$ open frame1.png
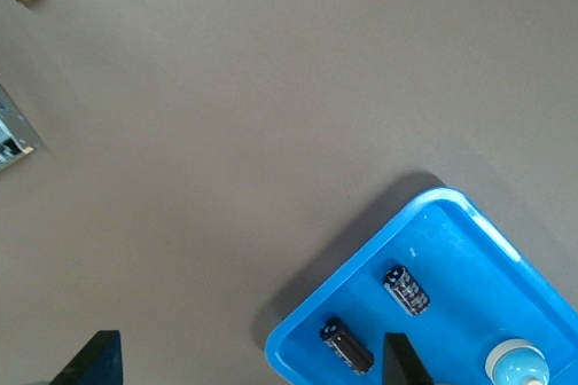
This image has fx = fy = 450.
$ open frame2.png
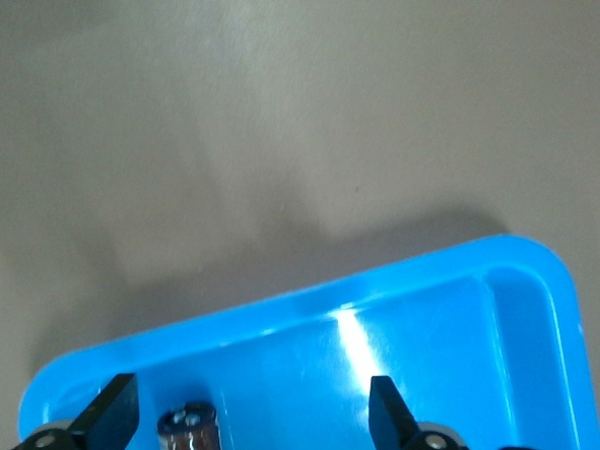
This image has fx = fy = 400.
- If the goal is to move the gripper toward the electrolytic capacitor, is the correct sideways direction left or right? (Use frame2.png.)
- left
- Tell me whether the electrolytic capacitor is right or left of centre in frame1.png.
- right
